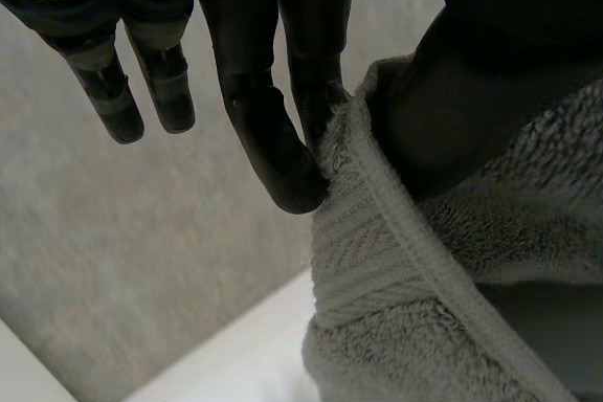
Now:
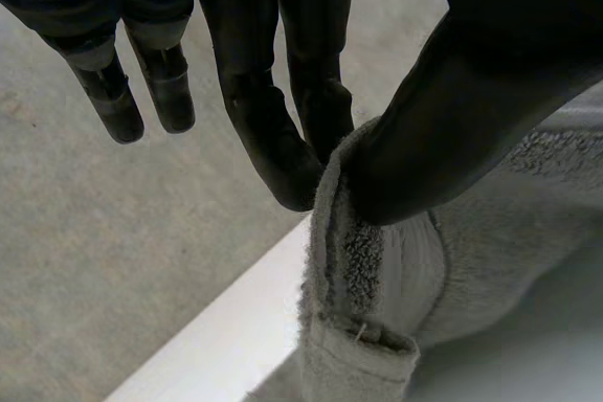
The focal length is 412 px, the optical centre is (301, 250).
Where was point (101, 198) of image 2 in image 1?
[176, 154]
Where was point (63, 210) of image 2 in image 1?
[136, 164]
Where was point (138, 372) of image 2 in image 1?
[194, 352]
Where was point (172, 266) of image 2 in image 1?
[243, 239]
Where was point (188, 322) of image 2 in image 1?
[254, 306]
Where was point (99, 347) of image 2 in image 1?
[157, 318]
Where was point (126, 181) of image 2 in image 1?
[204, 138]
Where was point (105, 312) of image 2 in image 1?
[166, 281]
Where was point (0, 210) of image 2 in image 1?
[75, 157]
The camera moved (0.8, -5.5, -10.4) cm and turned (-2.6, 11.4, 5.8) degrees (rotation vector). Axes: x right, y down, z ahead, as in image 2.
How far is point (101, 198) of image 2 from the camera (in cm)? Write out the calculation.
Same point in image 1: (176, 154)
Lens distortion: small
With the camera's turn undone = (176, 154) rotated by (2.6, -11.4, -5.8) degrees = (66, 143)
Disparity in y = 143 - 198 = -55 px
Pixels from centre = 143 - 250 = -107 px
Depth = (focal length × move down - pixels from centre × move ahead) / disparity = (412 × (-5.5) - (-107) × (-10.4)) / (-55) = (-2266 - 1112.8) / (-55) = -3378.8 / (-55) = 61.4 cm
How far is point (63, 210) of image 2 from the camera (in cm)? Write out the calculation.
Same point in image 1: (136, 164)
Lens distortion: small
With the camera's turn undone = (136, 164) rotated by (2.6, -11.4, -5.8) degrees = (18, 157)
Disparity in y = 157 - 210 = -53 px
Pixels from centre = 157 - 250 = -93 px
Depth = (focal length × move down - pixels from centre × move ahead) / disparity = (412 × (-5.5) - (-93) × (-10.4)) / (-53) = (-2266 - 967.2) / (-53) = -3233.2 / (-53) = 61.0 cm
